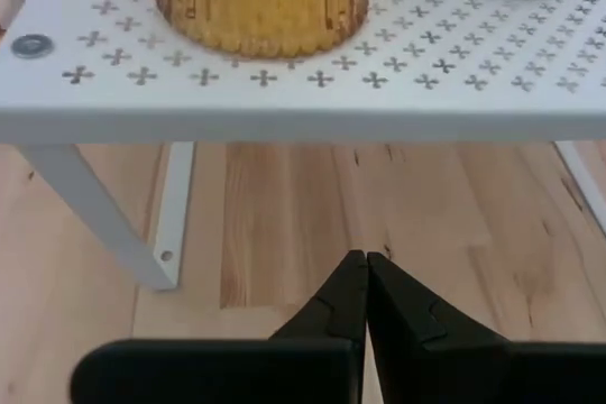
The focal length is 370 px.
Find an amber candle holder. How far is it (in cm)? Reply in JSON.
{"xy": [257, 28], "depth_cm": 10.1}
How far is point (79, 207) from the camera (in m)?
0.121
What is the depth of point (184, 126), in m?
0.096
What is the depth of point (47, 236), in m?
0.207
